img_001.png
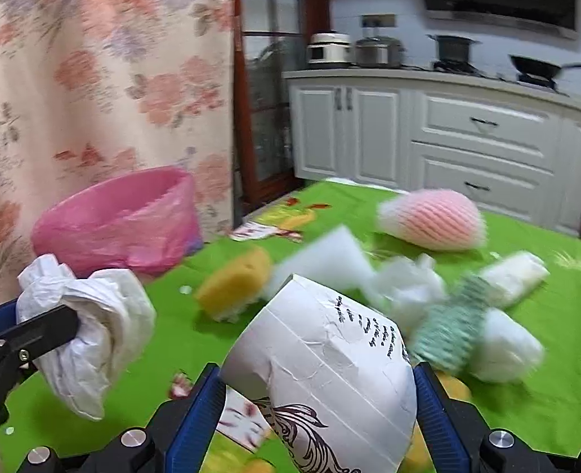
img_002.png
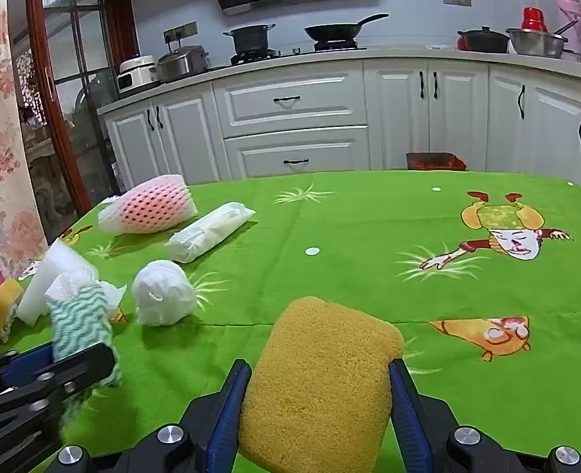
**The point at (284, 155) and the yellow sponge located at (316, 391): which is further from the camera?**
the point at (284, 155)

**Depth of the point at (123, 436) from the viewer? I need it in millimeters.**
about 169 millimetres

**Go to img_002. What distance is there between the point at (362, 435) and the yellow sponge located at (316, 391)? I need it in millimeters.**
about 20 millimetres

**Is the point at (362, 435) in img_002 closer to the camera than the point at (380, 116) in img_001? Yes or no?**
yes

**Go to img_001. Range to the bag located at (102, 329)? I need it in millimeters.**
about 150 millimetres

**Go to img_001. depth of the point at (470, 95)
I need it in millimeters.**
about 1363 millimetres

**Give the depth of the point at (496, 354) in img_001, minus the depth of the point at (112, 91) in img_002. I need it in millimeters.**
-1912 millimetres

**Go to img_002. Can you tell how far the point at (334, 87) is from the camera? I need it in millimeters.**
about 1519 millimetres

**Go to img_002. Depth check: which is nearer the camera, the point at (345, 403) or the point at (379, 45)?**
the point at (345, 403)

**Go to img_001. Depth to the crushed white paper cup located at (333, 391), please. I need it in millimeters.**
about 93 millimetres

